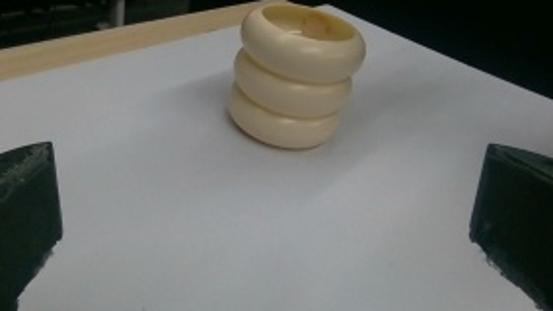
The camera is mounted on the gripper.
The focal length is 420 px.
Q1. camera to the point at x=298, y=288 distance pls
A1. I'd estimate 0.260 m.

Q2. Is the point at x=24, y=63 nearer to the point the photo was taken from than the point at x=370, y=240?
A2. no

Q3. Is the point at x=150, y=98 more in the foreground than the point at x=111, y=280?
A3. no

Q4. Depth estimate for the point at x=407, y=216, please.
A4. Estimated at 0.340 m.

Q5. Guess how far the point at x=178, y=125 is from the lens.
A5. Close to 0.355 m.

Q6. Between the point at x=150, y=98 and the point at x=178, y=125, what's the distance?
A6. Estimated: 0.046 m.

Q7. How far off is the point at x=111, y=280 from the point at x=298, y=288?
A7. approx 0.109 m

